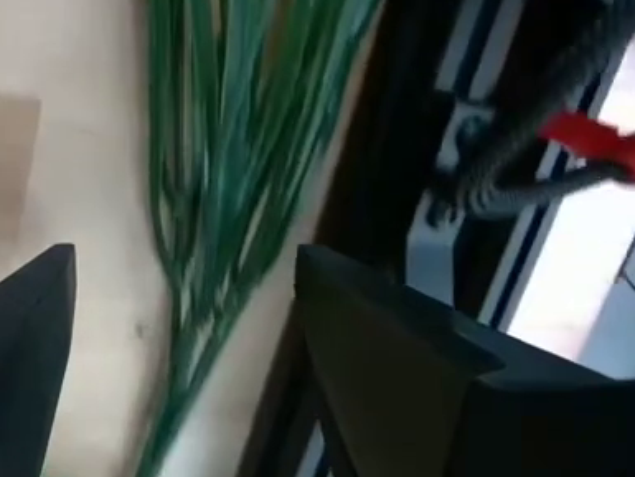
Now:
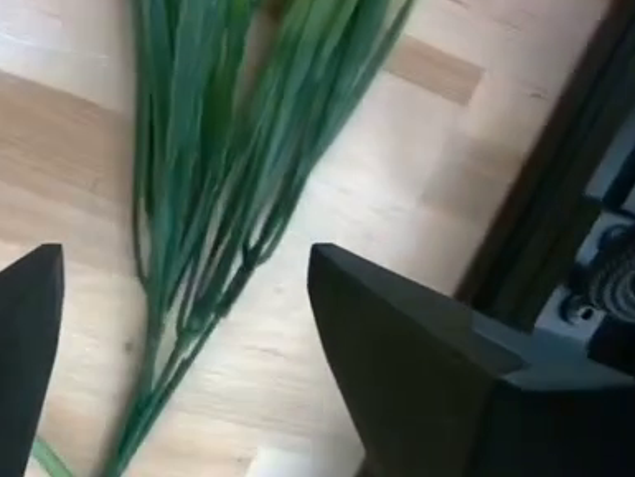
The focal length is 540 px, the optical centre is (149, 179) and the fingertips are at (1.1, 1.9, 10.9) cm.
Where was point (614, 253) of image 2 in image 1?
[479, 155]
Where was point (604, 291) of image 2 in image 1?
[471, 192]
